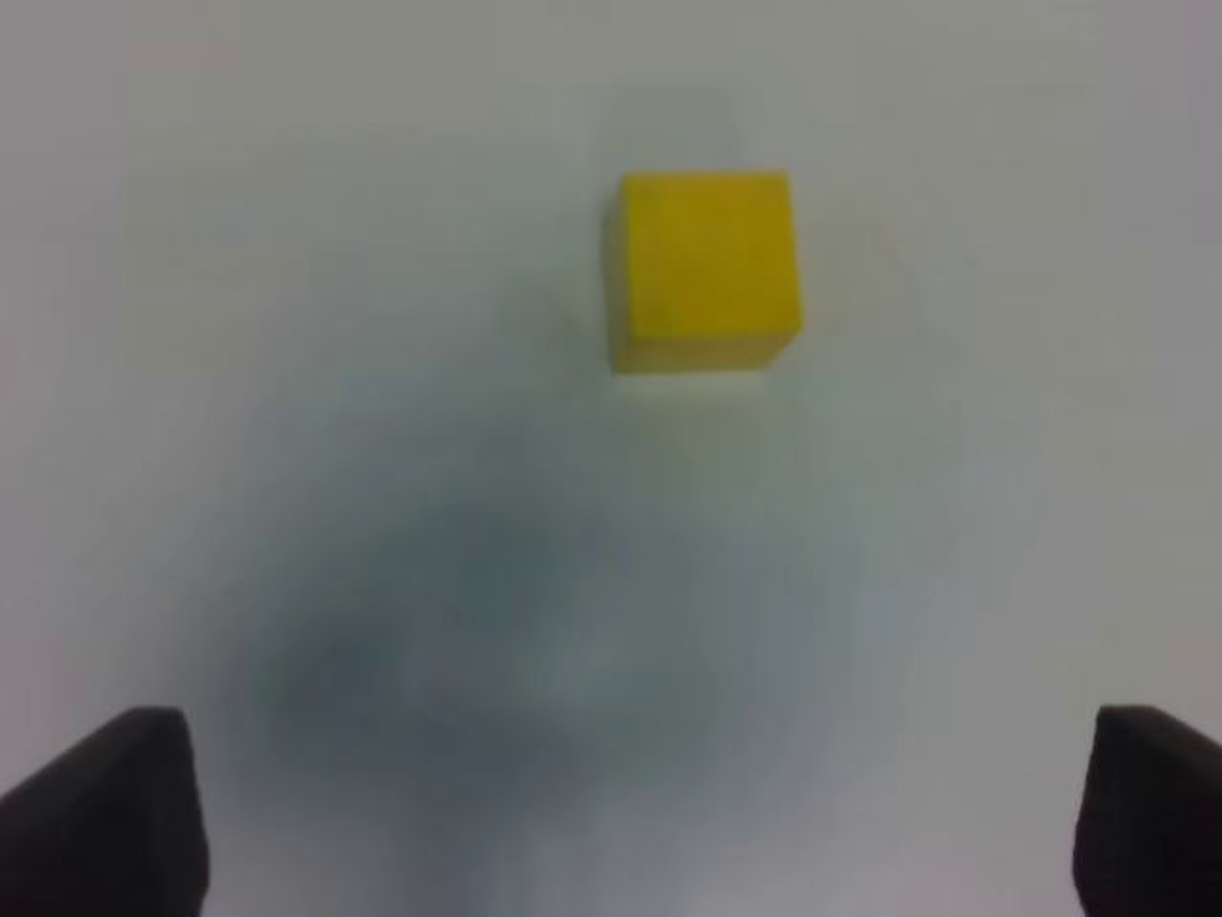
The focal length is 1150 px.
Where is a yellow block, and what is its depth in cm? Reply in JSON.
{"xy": [701, 266], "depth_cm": 24.9}
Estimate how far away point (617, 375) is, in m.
0.280
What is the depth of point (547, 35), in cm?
29.0
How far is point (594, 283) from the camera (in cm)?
28.3
